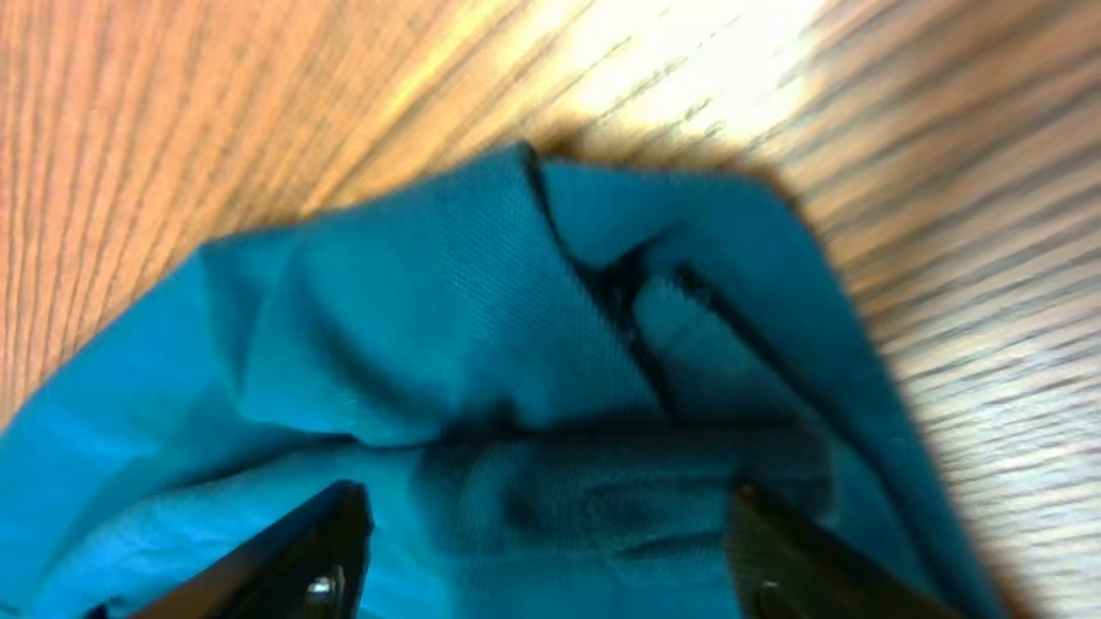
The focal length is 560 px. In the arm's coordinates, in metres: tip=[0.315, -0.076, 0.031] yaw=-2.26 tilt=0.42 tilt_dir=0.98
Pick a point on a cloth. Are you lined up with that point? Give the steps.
Cloth: at (544, 344)
Where the gripper would land: (580, 451)
Gap right in the image ≈ -0.009 m
Gap up in the image ≈ 0.020 m
Image right, in the arm's axes = (cos(yaw), sin(yaw)) = (cos(-2.26), sin(-2.26)) = (-0.636, -0.772)
Image up, in the arm's axes = (-sin(yaw), cos(yaw)) = (0.772, -0.636)
Move = gap right · image right + gap up · image up = -0.009 · (-0.636, -0.772) + 0.020 · (0.772, -0.636) = (0.021, -0.006) m
New position = tip + move = (0.315, -0.076) + (0.021, -0.006) = (0.336, -0.082) m
Length of the move = √(0.021² + (-0.006)²) = 0.022 m
Lined up (within 0.02 m)? 0.022 ≥ 0.02, so no
